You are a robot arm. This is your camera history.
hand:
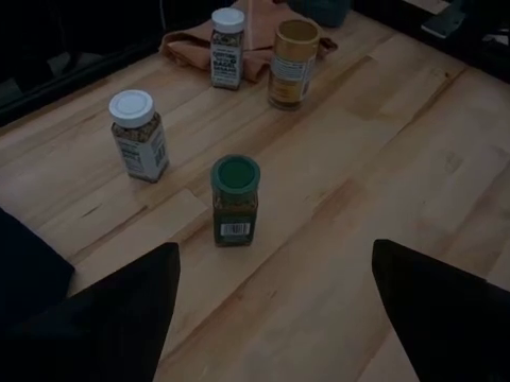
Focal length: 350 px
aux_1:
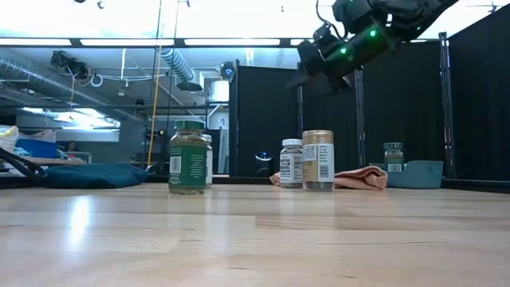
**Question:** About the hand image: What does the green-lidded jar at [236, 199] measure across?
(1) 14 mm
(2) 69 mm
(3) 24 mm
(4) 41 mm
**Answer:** 4

